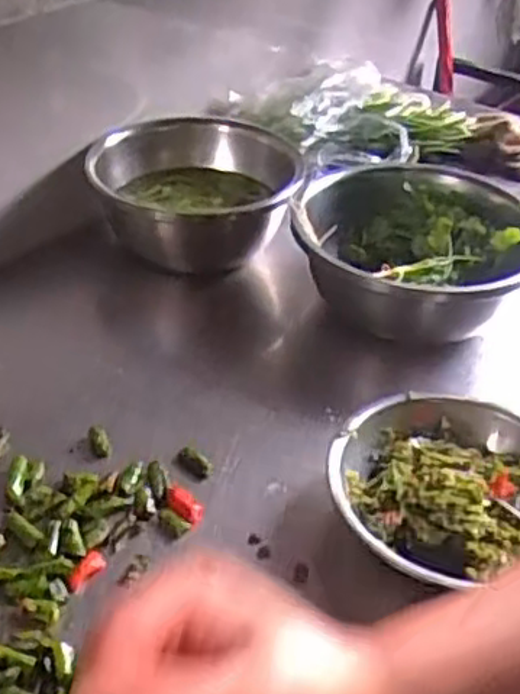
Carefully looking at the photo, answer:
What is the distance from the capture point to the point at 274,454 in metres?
0.71

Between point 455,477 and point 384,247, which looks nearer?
point 455,477

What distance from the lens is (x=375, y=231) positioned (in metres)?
0.95

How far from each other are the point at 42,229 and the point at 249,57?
60.5cm

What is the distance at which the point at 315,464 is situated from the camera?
703mm

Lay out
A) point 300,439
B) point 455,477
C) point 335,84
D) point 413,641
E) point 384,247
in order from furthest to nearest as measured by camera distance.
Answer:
point 335,84 → point 384,247 → point 300,439 → point 455,477 → point 413,641

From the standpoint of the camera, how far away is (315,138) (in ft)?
3.56

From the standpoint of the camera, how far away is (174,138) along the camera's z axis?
0.98 metres

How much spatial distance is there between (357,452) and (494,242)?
0.31 m

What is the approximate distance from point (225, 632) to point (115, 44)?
1.16 meters

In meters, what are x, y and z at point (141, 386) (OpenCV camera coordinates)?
(-0.111, 0.036, 0.786)

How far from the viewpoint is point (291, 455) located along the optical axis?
71.1 cm

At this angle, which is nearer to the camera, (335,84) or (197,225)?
(197,225)

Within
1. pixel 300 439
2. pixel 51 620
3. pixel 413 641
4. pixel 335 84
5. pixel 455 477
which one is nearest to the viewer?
pixel 413 641

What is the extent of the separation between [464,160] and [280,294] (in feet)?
1.24

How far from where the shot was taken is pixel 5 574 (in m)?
0.59

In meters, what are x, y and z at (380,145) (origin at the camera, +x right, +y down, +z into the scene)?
(0.161, -0.270, 1.132)

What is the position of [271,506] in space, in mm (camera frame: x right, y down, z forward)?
(8, 123, 665)

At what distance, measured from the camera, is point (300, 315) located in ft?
3.33

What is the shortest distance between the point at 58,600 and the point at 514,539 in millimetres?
315

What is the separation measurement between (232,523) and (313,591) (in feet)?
0.26

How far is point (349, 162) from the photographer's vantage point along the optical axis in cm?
110.6
